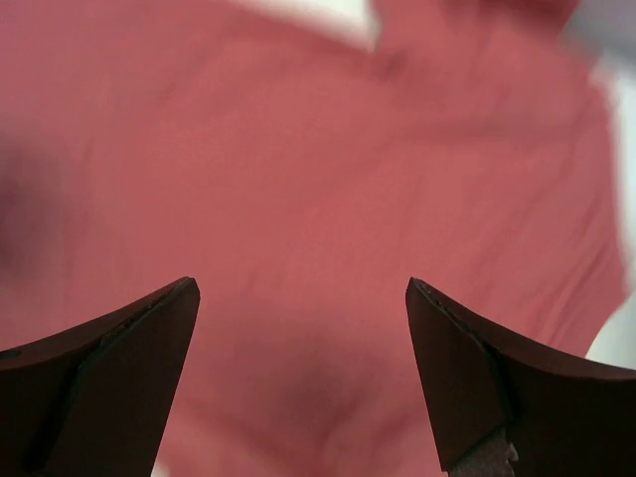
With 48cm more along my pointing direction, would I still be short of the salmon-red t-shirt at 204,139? No.
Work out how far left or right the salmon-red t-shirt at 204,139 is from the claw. Left 100mm.
